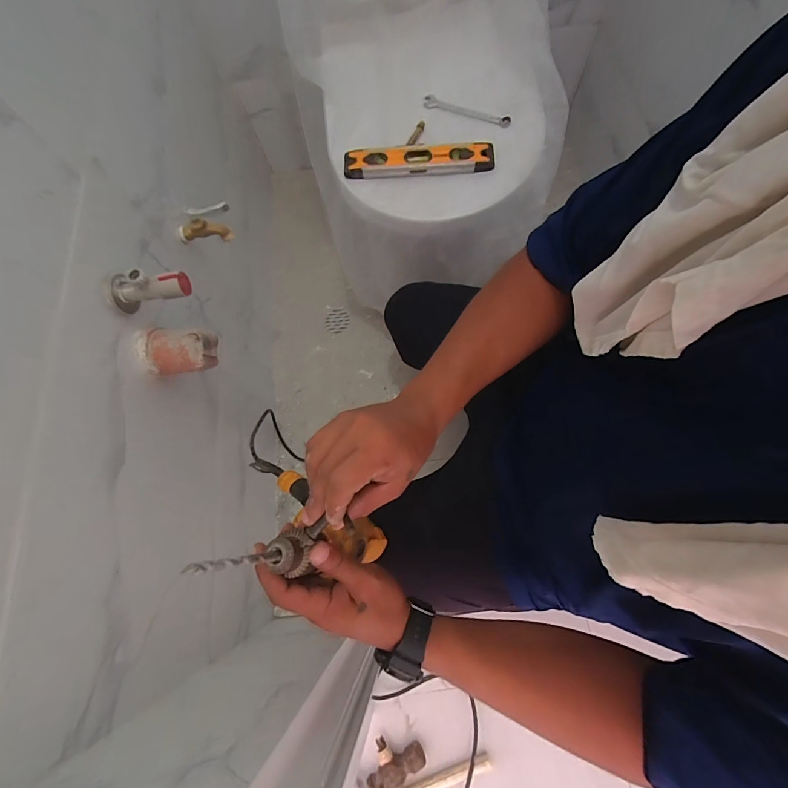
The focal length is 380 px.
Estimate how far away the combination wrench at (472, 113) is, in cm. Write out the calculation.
Edge pixels: (423, 100), (511, 122)
Actual span across the view ≈ 14.1 cm
Apparent span = √((511 - 423)² + (122 - 100)²) = 91 px
Distance = focal length × actual span / apparent span = 380 × 14.1 / 91 = 58.9 cm
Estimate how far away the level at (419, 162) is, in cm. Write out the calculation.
Edge pixels: (343, 164), (495, 156)
Actual span across the view ≈ 22.6 cm
Apparent span = √((495 - 343)² + (164 - 156)²) = 152 px
Distance = focal length × actual span / apparent span = 380 × 22.6 / 152 = 56.5 cm
